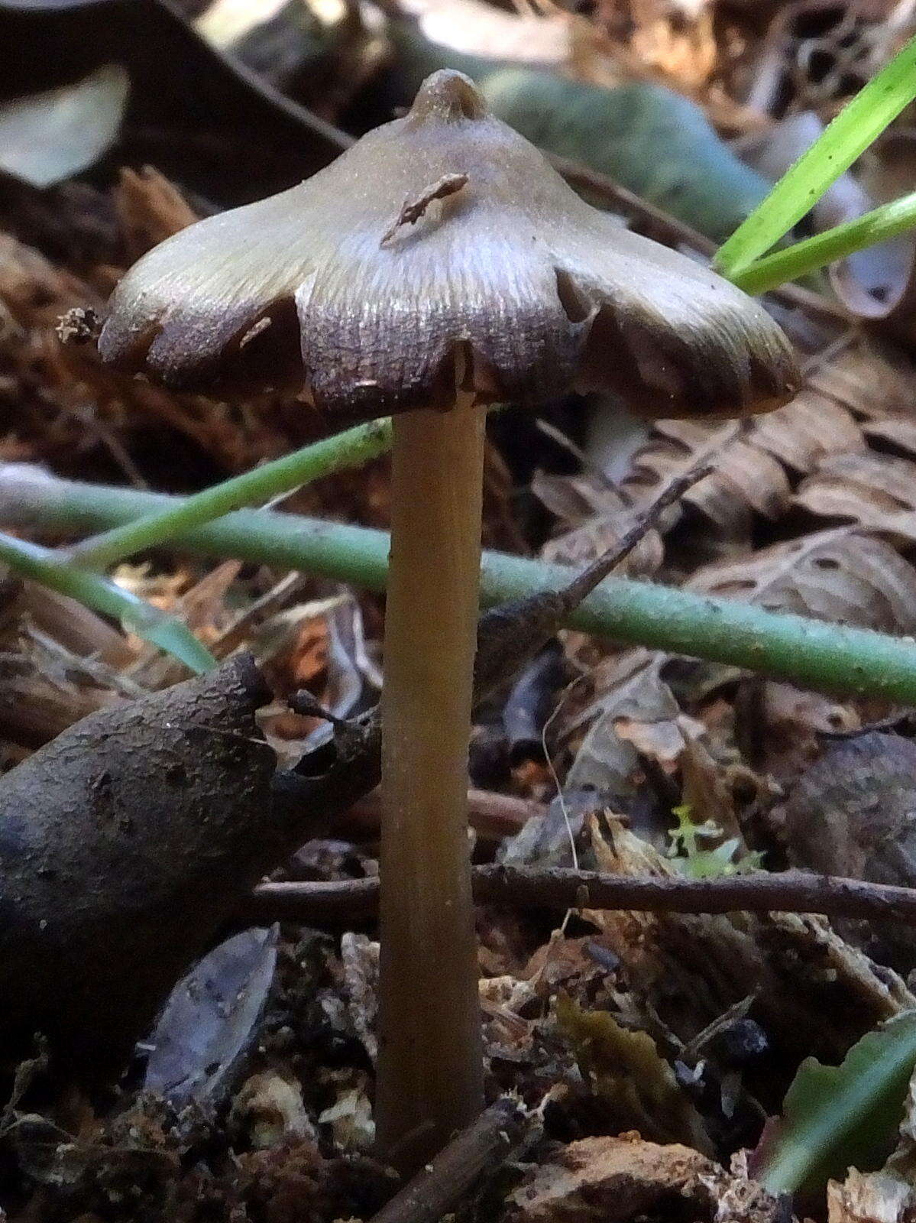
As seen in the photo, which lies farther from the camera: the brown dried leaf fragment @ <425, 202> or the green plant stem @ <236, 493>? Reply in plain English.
Of the brown dried leaf fragment @ <425, 202> and the green plant stem @ <236, 493>, the more distant from the viewpoint is the green plant stem.
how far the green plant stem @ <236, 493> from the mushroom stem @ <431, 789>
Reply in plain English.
The distance separating the green plant stem @ <236, 493> and the mushroom stem @ <431, 789> is roughly 0.029 metres.
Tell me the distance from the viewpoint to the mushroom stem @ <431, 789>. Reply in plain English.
The mushroom stem @ <431, 789> lies at roughly 0.097 metres from the camera.
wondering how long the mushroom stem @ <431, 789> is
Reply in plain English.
A ruler laid along the mushroom stem @ <431, 789> would read about 0.040 metres.
